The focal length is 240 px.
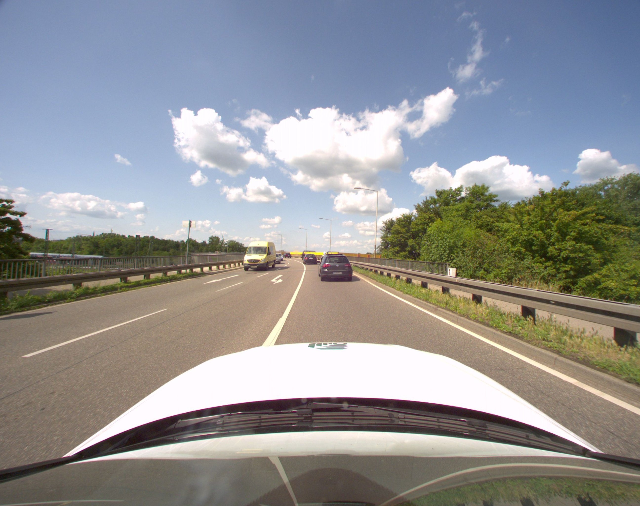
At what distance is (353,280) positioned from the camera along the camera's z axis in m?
12.7

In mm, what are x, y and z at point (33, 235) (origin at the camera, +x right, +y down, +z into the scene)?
(-15854, -850, 13033)

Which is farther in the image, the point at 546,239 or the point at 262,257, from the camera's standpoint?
the point at 262,257

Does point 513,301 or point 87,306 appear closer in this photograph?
point 513,301

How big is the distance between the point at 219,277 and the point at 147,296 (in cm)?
684

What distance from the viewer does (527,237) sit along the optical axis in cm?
1184

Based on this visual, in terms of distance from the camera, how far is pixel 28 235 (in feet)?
41.2

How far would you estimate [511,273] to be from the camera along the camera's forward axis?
35.3 feet

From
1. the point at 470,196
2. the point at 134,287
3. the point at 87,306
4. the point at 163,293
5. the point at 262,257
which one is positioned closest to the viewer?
the point at 87,306

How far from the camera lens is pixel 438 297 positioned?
6851mm

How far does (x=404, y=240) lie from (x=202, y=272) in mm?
17656

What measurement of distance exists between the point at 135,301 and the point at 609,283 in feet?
57.1

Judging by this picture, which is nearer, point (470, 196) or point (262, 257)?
point (262, 257)

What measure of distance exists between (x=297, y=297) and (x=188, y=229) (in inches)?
426

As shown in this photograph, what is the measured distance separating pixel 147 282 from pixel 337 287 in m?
9.01

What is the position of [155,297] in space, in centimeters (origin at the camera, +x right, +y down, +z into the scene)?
(-591, 159, 838)

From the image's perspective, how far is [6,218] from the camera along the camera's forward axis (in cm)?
1076

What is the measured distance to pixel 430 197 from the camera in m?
27.3

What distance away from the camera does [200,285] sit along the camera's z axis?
11.5 metres

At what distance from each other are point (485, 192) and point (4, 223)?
3313cm

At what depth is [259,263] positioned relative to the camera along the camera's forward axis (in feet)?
66.6

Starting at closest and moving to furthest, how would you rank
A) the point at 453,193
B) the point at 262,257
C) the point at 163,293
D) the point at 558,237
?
the point at 163,293, the point at 558,237, the point at 262,257, the point at 453,193

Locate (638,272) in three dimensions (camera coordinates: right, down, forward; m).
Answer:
(13.14, 0.85, 10.02)
